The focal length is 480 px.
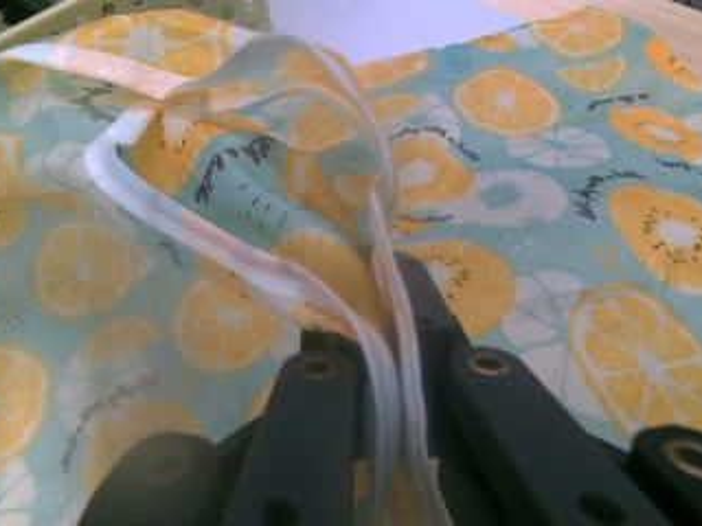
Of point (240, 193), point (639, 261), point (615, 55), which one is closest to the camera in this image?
point (240, 193)

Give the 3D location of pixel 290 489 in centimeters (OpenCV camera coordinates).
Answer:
(-0.7, 2.7, 5.6)

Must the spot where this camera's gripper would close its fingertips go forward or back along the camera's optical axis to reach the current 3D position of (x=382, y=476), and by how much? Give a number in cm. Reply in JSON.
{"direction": "back", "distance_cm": 2.9}

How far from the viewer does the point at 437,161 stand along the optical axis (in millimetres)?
230

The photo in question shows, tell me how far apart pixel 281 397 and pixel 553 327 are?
0.14 metres

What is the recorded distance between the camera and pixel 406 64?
271mm

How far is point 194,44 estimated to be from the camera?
175 mm

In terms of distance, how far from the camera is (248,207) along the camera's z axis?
137 millimetres

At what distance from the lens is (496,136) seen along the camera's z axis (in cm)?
23.9

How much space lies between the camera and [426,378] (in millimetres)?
87

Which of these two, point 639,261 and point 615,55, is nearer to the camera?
point 639,261

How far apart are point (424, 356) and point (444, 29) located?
271mm

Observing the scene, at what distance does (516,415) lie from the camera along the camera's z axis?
0.07 m

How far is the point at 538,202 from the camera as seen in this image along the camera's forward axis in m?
0.21

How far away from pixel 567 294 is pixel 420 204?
0.233ft

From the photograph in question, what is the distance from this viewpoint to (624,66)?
25.4cm

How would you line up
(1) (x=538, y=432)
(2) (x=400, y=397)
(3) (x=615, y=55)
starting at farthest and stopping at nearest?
(3) (x=615, y=55) → (2) (x=400, y=397) → (1) (x=538, y=432)

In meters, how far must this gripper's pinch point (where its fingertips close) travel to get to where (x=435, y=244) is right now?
0.10

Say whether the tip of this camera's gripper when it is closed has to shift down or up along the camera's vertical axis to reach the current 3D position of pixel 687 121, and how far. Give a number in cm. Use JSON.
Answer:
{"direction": "up", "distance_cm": 7.5}

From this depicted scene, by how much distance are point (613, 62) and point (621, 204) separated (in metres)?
0.10

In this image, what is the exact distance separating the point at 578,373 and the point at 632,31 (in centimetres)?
20.2

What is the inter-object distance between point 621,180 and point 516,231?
56mm

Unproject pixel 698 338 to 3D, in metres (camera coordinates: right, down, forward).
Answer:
(0.124, 0.027, 0.175)

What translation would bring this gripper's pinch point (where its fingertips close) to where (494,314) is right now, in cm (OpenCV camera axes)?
(5.0, 1.3, 6.9)

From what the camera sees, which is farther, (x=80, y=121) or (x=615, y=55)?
(x=615, y=55)

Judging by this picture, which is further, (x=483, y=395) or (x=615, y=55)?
(x=615, y=55)

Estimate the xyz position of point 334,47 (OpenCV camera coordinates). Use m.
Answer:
(-0.011, -0.137, 0.301)
